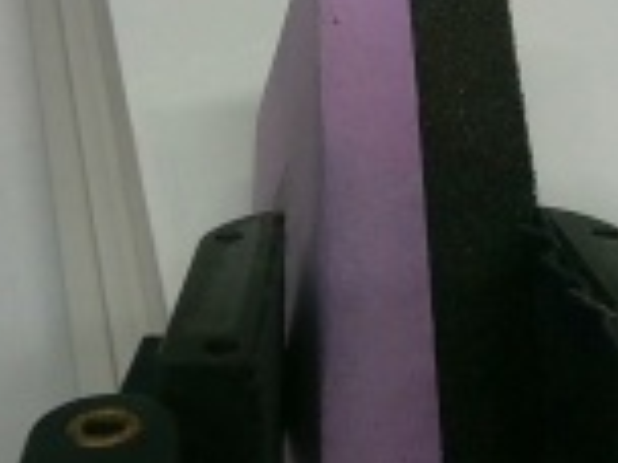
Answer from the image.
- the purple-and-black eraser at x=408, y=274 depth estimate (inches): 4
- the surface at x=258, y=144 depth estimate (inches): 7
- the surface at x=445, y=10 depth estimate (inches): 5
- the surface at x=18, y=131 depth estimate (inches): 8
- the surface at x=542, y=249 depth estimate (inches): 4
- the surface at x=359, y=306 depth estimate (inches): 3
- more distant: the surface at x=132, y=343 or the surface at x=327, y=343: surface at x=132, y=343
- the surface at x=132, y=343 distance from the purple-and-black eraser at x=408, y=274 (inches): 3
